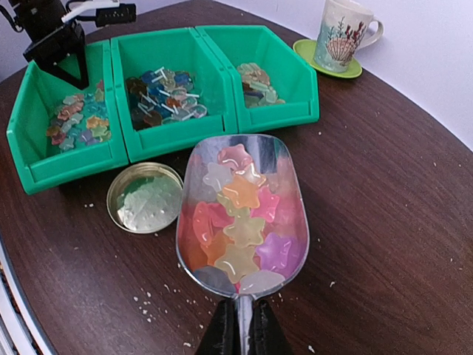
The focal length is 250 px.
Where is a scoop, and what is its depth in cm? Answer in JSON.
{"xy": [242, 240], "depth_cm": 10.7}
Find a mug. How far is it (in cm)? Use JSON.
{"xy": [347, 20], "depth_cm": 34.5}
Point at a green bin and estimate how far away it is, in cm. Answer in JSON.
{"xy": [237, 44], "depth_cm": 36.0}
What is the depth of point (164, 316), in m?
0.193
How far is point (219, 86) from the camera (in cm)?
26.2
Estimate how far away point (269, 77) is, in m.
0.370
